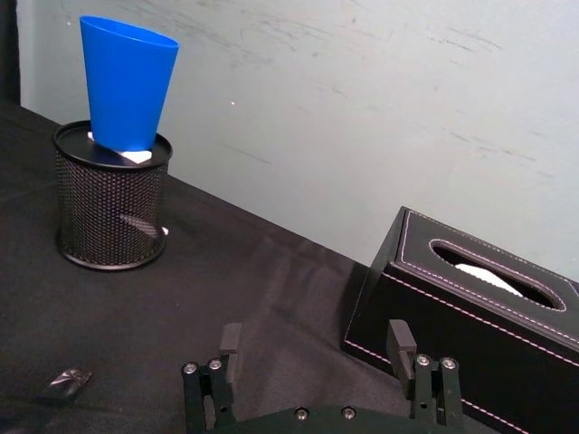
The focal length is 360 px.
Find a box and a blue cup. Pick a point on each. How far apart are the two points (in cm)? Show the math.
Box: at (513, 343), depth ≈ 24.2 cm
Blue cup: at (129, 59), depth ≈ 22.5 cm
Offset in the image plane ≈ 31.7 cm
Depth offset = 24.2 − 22.5 = 1.7 cm
Distance = √(offset in the image plane² + depth offset²) = √(31.7² + 1.7²) = 31.7 cm
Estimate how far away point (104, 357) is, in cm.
22.7
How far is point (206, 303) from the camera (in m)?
0.292
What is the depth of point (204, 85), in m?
0.719
